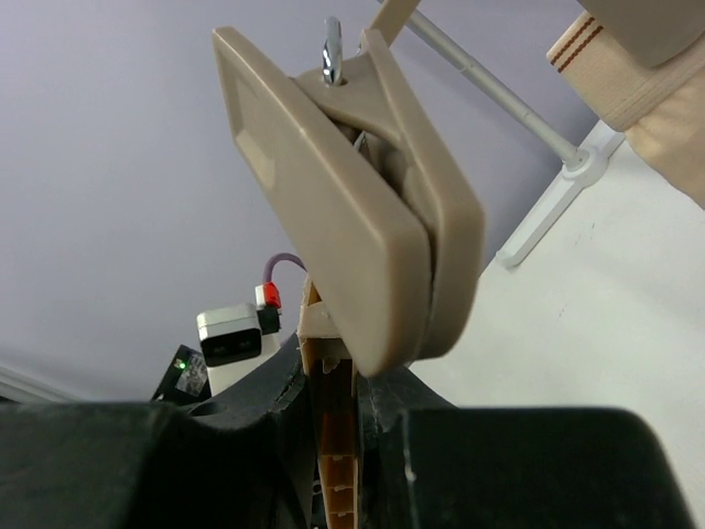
Which is closer: the spot at pixel x=262, y=249, the spot at pixel x=570, y=346?

spot at pixel x=570, y=346

If you measured straight from the spot at pixel x=570, y=346 to the spot at pixel x=262, y=249 with a ruler, what would you get in mm? Just the number.

482

what is distance between the spot at pixel x=33, y=136 and the spot at pixel x=128, y=171
I need it in mm. Just the number.

137

